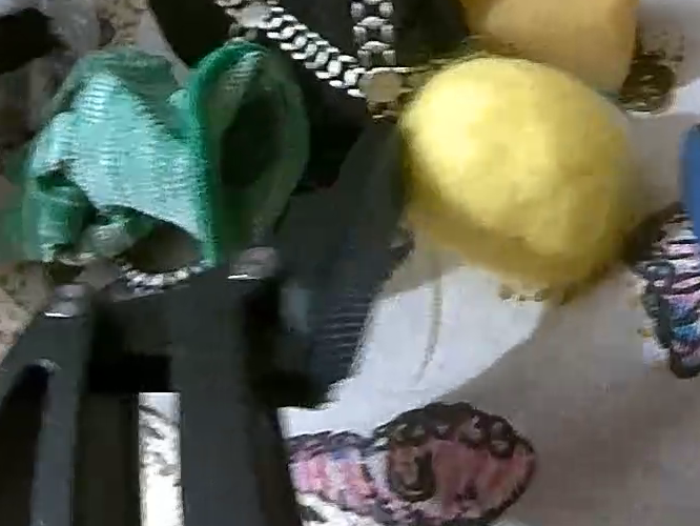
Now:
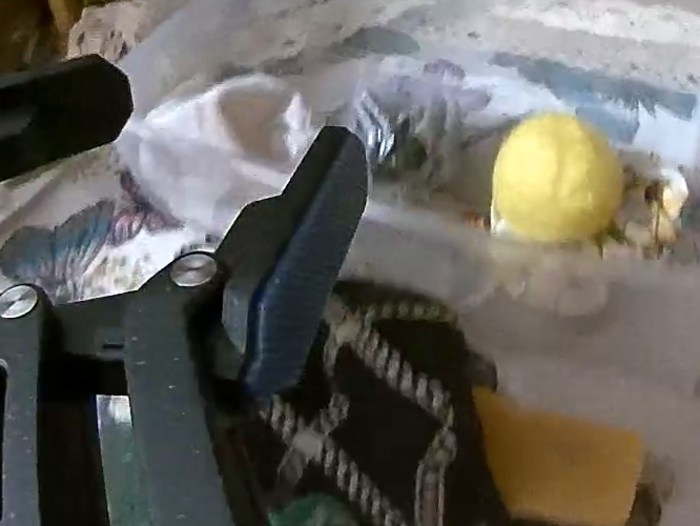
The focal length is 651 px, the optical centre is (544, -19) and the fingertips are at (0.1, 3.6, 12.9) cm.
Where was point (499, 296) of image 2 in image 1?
out of view
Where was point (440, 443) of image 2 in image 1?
out of view
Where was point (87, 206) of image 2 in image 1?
out of view
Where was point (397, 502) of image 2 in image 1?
[344, 40]
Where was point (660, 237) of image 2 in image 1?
out of view
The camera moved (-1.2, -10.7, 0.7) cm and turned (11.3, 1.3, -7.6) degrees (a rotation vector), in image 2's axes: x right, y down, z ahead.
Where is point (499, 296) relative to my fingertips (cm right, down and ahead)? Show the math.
Same point in image 1: out of view, so can't triangulate
Depth by eye ≈ 19.2 cm
Right of the camera ≈ -1.4 cm
Down from the camera ≈ 10.1 cm
From the fingertips = (right, down, depth) - fingertips = (-1.4, 10.1, 19.2) - (0.1, 3.6, 12.9) = (-1.5, 6.5, 6.3) cm
Is that point where the fingertips would close? no
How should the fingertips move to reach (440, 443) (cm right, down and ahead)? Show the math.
Same point in image 1: out of view, so can't triangulate
Depth by eye ≈ 13.5 cm
Right of the camera ≈ -2.7 cm
Down from the camera ≈ 11.9 cm
From the fingertips = (right, down, depth) - fingertips = (-2.7, 11.9, 13.5) - (0.1, 3.6, 12.9) = (-2.8, 8.3, 0.6) cm
Is that point where the fingertips would close? no
